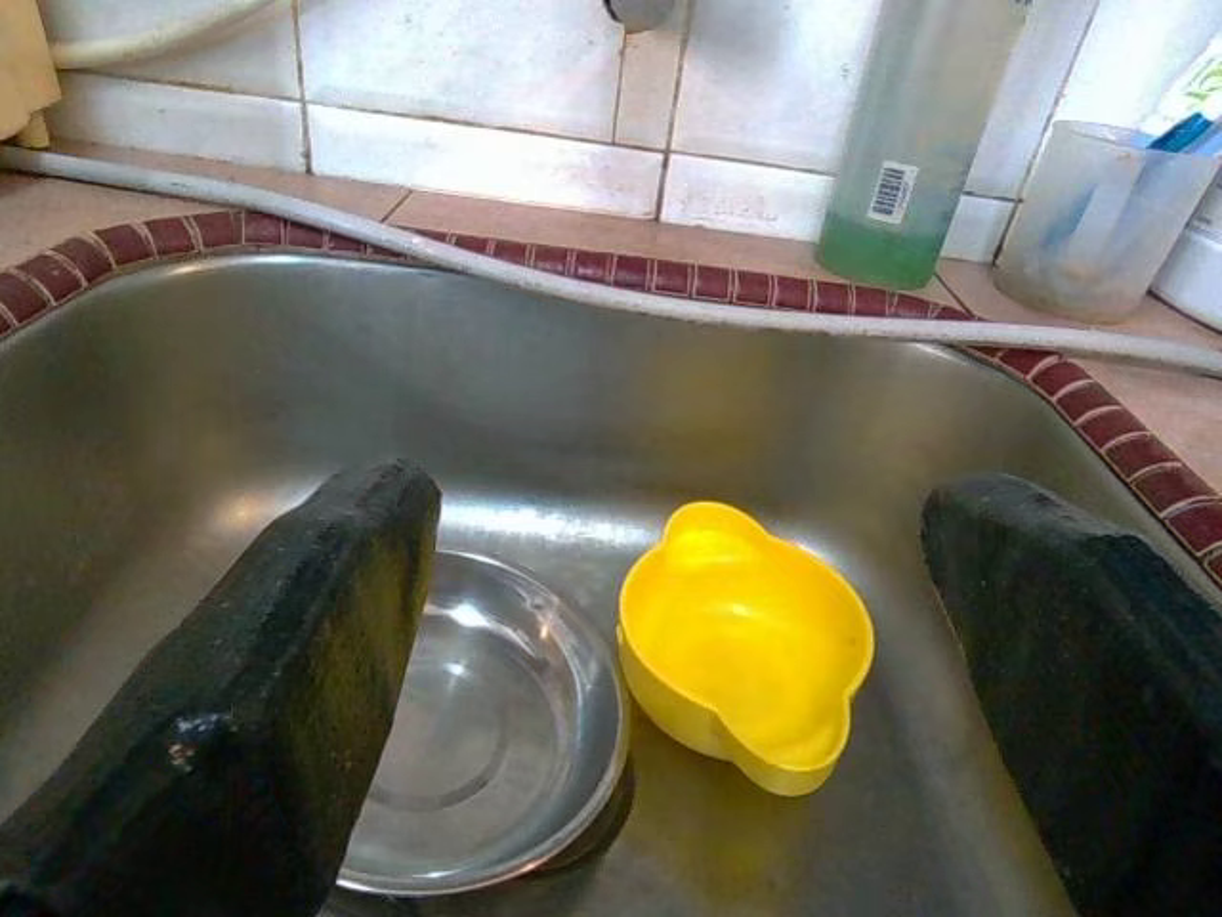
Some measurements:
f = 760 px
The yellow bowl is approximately 0.103 m in width.
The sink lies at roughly 0.344 m from the camera.
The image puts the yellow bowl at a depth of 0.344 m.
